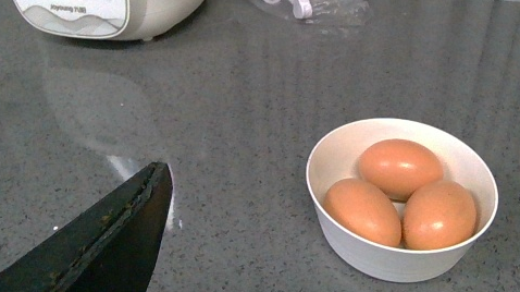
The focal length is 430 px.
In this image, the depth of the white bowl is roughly 30.4 centimetres.
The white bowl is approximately 11.4 centimetres in width.
